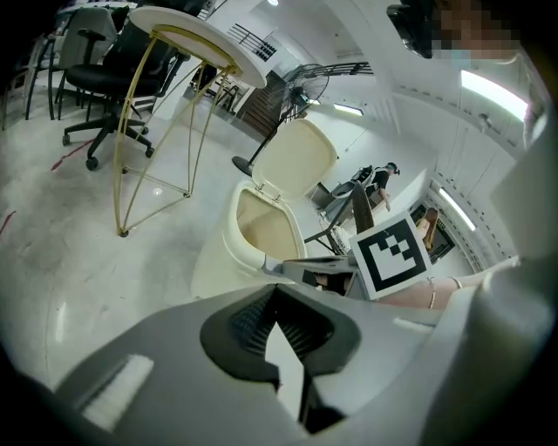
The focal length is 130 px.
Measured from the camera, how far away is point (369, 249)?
0.337 feet

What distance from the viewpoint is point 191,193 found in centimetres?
68.8

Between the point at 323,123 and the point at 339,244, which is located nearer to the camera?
the point at 339,244

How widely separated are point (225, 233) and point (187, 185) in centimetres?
76.6

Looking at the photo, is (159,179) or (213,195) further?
(213,195)

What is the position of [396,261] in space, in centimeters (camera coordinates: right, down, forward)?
(10.1, 3.4, 8.8)

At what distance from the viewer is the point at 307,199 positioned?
8.340 ft

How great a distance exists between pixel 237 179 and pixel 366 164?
2.991 m

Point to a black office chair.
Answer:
(108, 82)

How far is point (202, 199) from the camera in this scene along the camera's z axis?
0.762m

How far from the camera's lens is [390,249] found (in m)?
0.093

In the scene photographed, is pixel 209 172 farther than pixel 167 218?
Yes

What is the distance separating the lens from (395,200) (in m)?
2.199

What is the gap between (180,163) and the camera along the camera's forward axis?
80.3 cm

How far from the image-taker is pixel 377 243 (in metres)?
0.100

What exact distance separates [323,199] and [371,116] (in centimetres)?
278.4

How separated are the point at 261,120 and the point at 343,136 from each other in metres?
2.292

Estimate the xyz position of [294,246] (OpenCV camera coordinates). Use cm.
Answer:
(4.5, 7.0, 35.8)
